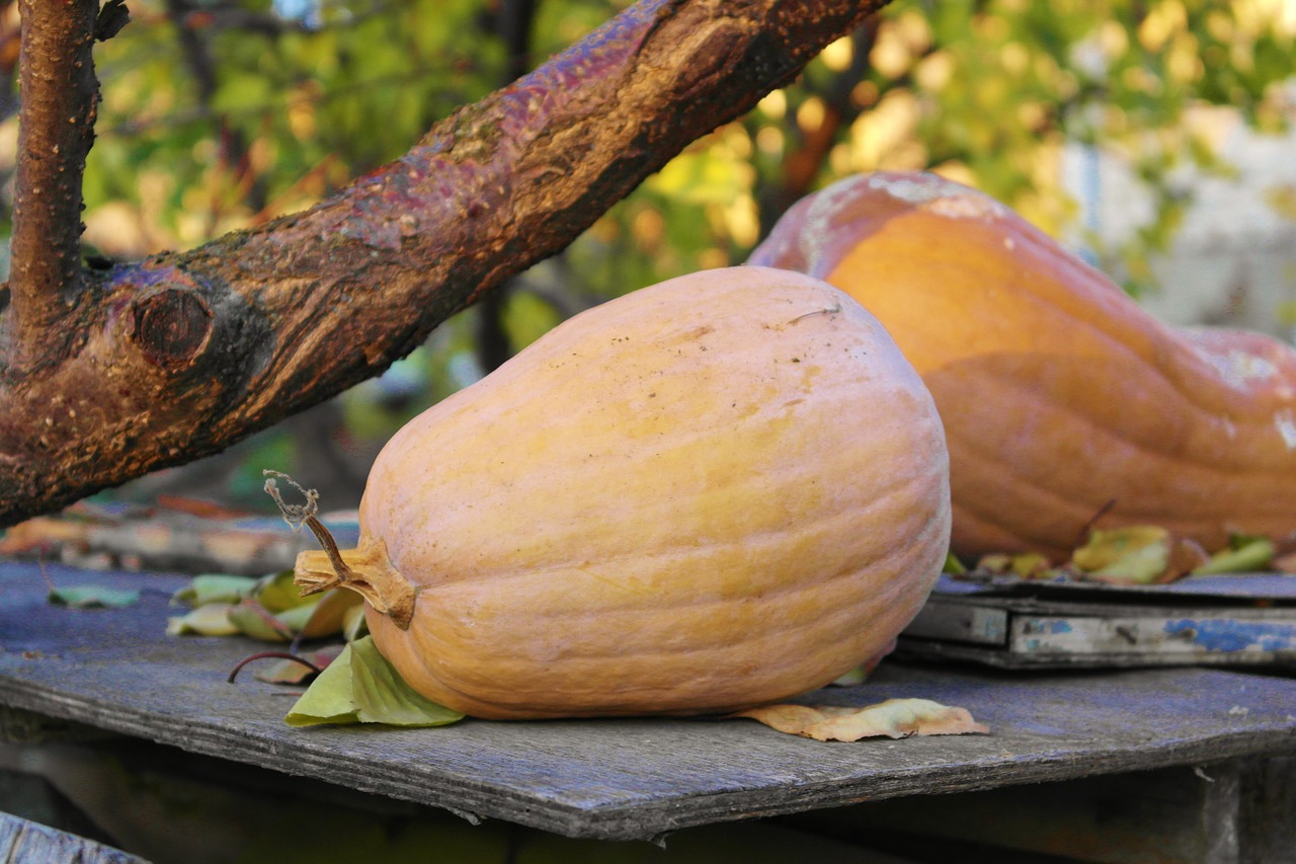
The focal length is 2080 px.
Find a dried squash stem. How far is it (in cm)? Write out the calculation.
Location: (343, 562)
Endpoints: (263, 472), (412, 619)
Apparent size = sqrt((412 - 263)^2 + (619 - 472)^2) = 209 px
True size ≈ 8.3 cm
Distance = focal length * true size / apparent size = 2080 * 8.3 / 209 = 82.6 cm
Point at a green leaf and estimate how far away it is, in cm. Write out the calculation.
Location: (366, 694)
Endpoints: (308, 689), (463, 715)
Apparent size = sqrt((463 - 308)^2 + (715 - 689)^2) = 157 px
True size ≈ 6.3 cm
Distance = focal length * true size / apparent size = 2080 * 6.3 / 157 = 83.5 cm
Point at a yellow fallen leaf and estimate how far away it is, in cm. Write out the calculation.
Location: (866, 720)
Endpoints: (731, 715), (988, 728)
Apparent size = sqrt((988 - 731)^2 + (728 - 715)^2) = 257 px
True size ≈ 10.2 cm
Distance = focal length * true size / apparent size = 2080 * 10.2 / 257 = 82.6 cm
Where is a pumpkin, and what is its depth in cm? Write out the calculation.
Location: (660, 506)
Endpoints: (302, 583), (940, 428)
Apparent size = sqrt((940 - 302)^2 + (583 - 428)^2) = 657 px
True size ≈ 26.1 cm
Distance = focal length * true size / apparent size = 2080 * 26.1 / 657 = 82.6 cm
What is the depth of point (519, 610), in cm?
80.7
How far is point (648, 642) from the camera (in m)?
0.81
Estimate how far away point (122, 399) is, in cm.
87.8
